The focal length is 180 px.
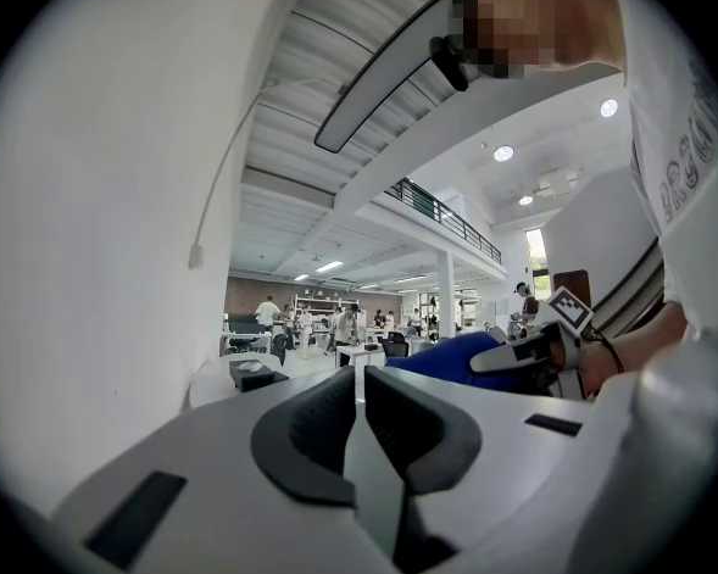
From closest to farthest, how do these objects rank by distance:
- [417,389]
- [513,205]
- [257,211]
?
[417,389] < [257,211] < [513,205]

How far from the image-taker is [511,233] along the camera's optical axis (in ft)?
17.152

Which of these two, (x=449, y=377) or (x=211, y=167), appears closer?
(x=449, y=377)

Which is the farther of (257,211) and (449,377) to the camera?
(257,211)

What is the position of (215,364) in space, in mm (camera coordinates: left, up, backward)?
(907, -508, -945)

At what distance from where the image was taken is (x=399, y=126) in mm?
1160

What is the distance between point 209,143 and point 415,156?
1374mm

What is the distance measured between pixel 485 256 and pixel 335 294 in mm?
4278

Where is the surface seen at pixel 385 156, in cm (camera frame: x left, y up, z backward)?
(-24.8, 117.3, -143.0)

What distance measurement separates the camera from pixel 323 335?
16.217 feet

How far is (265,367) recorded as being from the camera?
0.771m

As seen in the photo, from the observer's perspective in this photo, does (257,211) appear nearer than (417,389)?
No

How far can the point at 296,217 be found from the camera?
266.3 cm

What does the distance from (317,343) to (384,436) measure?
524.6cm

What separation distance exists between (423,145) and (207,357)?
229.3cm

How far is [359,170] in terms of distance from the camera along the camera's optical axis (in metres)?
1.700

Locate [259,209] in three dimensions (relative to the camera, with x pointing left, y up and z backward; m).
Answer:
(1.466, 1.139, -2.360)

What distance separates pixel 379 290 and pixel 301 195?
3708mm

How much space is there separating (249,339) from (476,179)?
7.277 m

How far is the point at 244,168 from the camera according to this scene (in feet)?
5.069

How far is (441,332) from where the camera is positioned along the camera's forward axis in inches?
128.09

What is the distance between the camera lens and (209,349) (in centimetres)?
114.8

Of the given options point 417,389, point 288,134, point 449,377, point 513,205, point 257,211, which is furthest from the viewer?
point 513,205
